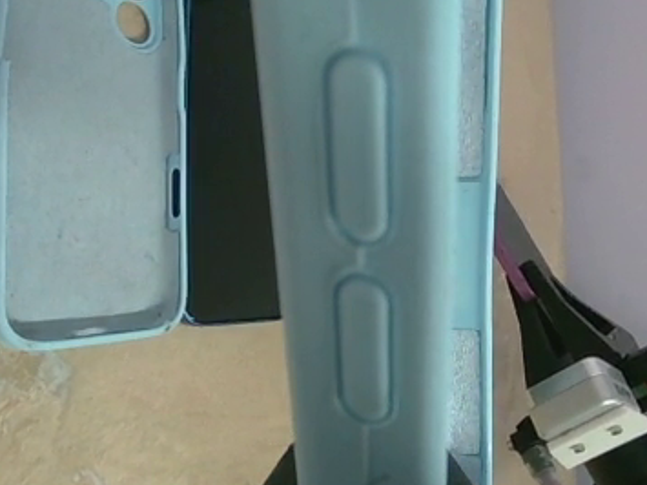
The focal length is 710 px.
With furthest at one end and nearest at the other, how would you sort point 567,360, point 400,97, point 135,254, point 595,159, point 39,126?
point 595,159 → point 567,360 → point 135,254 → point 39,126 → point 400,97

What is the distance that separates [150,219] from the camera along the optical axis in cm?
27.1

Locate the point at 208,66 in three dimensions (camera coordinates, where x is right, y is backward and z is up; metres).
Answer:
(-0.047, -0.294, 0.072)

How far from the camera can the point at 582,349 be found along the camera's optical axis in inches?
15.11

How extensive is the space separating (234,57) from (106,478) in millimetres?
174

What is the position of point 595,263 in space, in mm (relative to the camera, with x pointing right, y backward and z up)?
(293, -756, -22)

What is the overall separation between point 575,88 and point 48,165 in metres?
0.655

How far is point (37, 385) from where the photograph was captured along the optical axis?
23.7 cm

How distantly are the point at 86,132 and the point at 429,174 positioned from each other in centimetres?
22.6

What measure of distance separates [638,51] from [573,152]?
0.403 feet

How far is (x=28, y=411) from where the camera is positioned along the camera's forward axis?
234 millimetres

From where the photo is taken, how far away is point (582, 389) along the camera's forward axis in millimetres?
337

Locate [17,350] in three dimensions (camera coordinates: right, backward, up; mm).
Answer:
(-97, -231, -34)

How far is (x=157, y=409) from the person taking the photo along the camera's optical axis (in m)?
0.277

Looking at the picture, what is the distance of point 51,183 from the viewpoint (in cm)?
23.9

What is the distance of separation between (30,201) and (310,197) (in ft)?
0.681

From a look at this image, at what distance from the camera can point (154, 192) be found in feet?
0.896

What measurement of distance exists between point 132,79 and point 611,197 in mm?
609

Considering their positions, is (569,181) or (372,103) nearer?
(372,103)

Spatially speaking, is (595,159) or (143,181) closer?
(143,181)

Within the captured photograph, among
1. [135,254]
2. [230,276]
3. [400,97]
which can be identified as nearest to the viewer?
[400,97]

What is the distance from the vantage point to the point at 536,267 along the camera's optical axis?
41.5cm

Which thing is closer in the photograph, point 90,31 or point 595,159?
point 90,31
